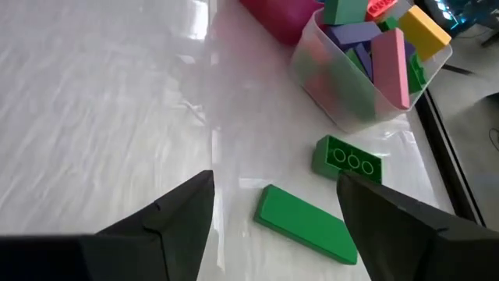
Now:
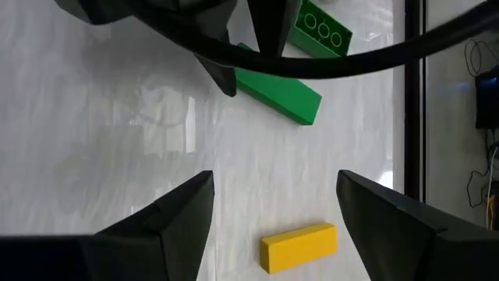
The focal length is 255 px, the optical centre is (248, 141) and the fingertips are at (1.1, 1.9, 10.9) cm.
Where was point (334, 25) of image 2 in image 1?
[362, 154]
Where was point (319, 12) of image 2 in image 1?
[345, 146]
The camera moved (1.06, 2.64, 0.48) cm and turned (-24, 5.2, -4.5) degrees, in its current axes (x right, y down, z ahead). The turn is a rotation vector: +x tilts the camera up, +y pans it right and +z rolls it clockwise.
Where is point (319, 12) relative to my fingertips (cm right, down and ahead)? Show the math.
Same point in image 1: (345, 146)
Lens distortion: small
Corrected for the turn = (345, 146) rotated by (24, -5.2, 4.5) degrees = (329, 43)
Shift in y = 43 − 12 = 31 px
Pixels from centre = 43 − 141 = -98 px
Depth = (focal length × move down − pixels from centre × move ahead) ÷ shift = (255 × 2.64 − (-98) × 0.48) ÷ 31 = (673.2 − (-47.04)) ÷ 31 = 720.24 ÷ 31 = 23.2 cm
Right of the camera = (x − centre x) × depth ÷ focal length = (319 − 248) × 23.2 ÷ 255 = 6.5 cm
Down from the camera = (y − centre y) × depth ÷ focal length = (12 − 141) × 23.2 ÷ 255 = -11.7 cm
From the fingertips = (right, down, depth) − fingertips = (6.5, -11.7, 23.2) − (1.1, 1.9, 10.9) = (5.4, -13.6, 12.3) cm
Between the fingers? no
